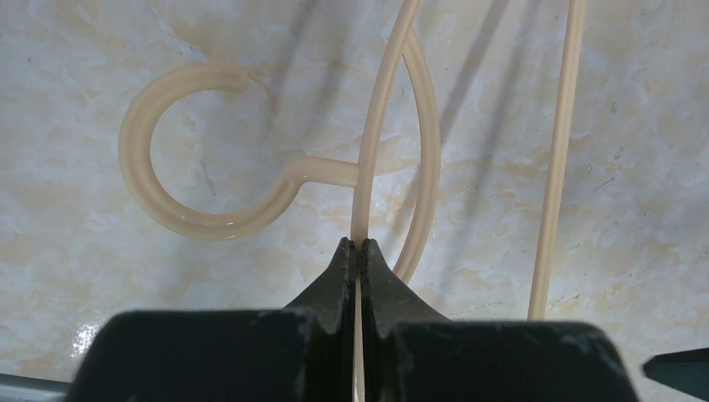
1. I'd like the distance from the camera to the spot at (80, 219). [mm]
229 mm
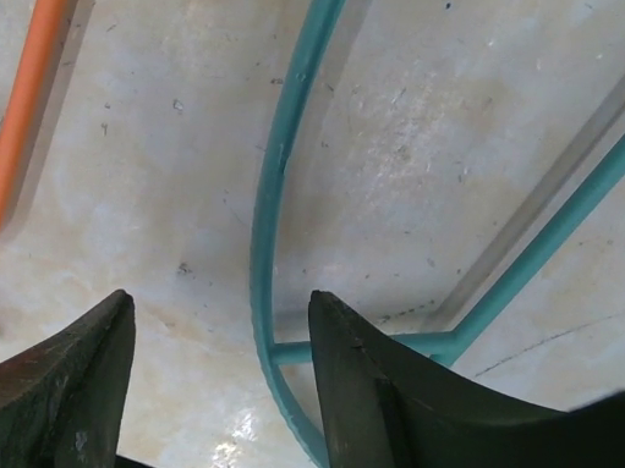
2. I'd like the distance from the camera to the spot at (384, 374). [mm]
89 mm
